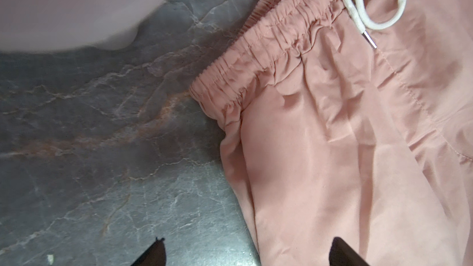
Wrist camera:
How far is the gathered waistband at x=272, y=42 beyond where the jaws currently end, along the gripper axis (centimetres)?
10.0

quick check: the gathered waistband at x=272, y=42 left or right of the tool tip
right

